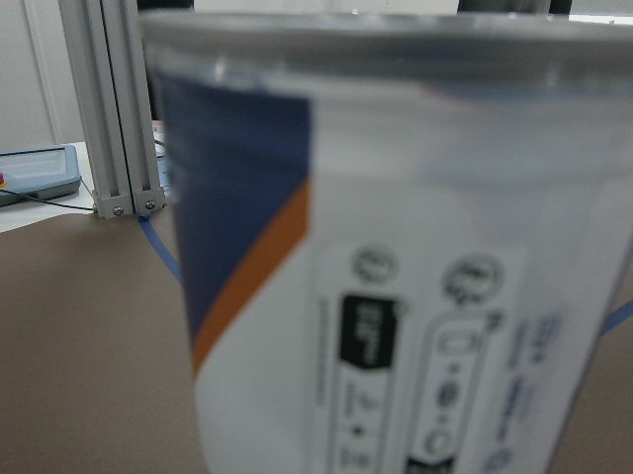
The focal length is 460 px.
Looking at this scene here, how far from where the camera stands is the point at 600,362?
313 millimetres

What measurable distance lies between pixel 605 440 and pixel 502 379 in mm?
189

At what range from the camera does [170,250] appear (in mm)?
432

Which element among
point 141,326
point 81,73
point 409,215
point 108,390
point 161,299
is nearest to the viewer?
point 409,215

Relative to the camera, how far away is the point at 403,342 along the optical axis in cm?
10.3

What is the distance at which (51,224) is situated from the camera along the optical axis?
46.9 cm

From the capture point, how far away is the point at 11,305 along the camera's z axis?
0.350m

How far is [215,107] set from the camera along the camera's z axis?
131 millimetres

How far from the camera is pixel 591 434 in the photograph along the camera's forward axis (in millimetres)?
259

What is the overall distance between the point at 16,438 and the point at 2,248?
244 mm

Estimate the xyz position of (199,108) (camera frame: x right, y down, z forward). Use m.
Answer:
(-0.035, -0.039, 0.137)

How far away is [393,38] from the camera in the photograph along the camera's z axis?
12.9 cm

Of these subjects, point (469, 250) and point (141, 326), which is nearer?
point (469, 250)

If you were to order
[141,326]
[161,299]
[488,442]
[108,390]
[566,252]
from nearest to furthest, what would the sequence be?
1. [488,442]
2. [566,252]
3. [108,390]
4. [141,326]
5. [161,299]

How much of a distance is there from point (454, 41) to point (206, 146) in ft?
0.261

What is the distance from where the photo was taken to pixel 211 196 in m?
0.127

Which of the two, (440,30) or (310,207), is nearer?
(310,207)

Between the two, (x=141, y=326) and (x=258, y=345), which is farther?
(x=141, y=326)

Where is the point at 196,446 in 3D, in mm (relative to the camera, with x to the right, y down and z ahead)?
(-64, 111, 245)

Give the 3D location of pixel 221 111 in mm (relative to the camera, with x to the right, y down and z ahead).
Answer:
(-27, -36, 129)

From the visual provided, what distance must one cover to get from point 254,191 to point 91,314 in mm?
283

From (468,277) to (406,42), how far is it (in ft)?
0.229

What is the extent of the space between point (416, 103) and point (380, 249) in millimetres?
39
